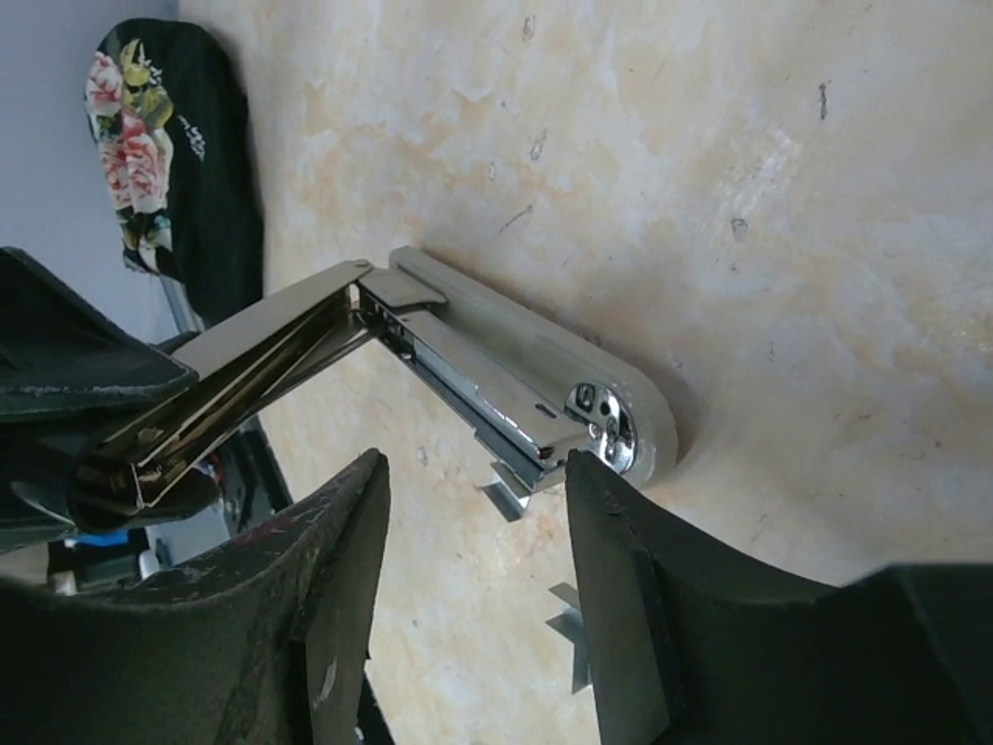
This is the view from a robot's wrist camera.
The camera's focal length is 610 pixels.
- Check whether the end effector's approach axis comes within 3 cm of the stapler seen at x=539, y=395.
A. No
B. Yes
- B
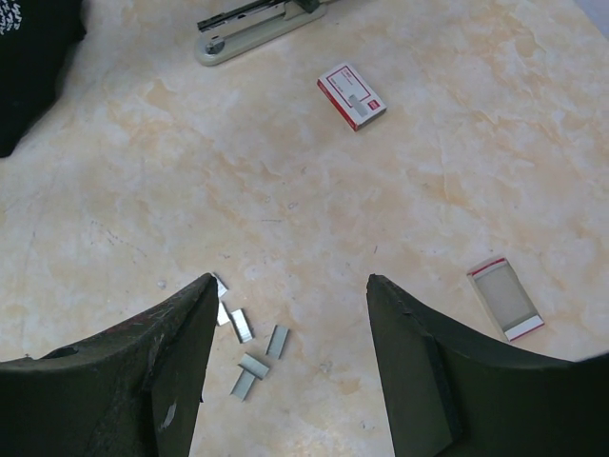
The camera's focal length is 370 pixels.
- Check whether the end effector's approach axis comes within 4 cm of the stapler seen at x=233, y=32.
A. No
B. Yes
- A
